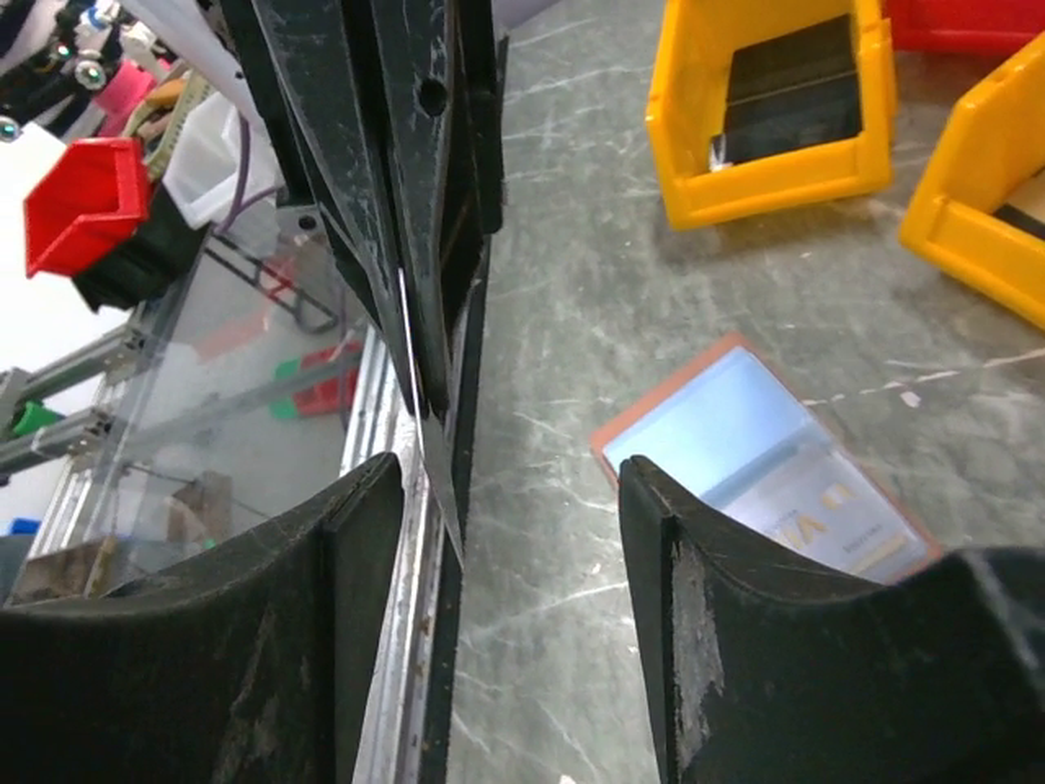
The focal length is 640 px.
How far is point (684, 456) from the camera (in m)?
0.333
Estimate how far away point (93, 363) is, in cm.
82.2
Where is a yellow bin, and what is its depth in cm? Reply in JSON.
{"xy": [706, 31], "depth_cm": 43.5}
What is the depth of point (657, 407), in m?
0.355
